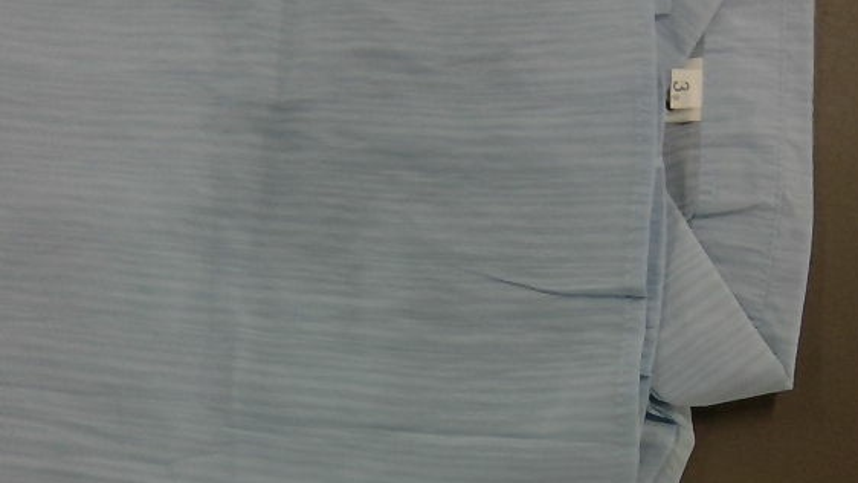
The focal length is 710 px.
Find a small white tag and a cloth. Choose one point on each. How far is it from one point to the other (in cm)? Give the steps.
Small white tag: at (687, 80), depth ≈ 26.9 cm
Cloth: at (377, 283), depth ≈ 27.6 cm
Difference across the image ≈ 14.2 cm
Depth difference = 27.6 - 26.9 = 0.7 cm
Straight-line distance = √(difference across the image² + depth difference²) = √(14.2² + 0.7²) = 14.2 cm
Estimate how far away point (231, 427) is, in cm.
27.5
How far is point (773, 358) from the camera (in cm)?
24.7
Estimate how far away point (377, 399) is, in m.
0.271
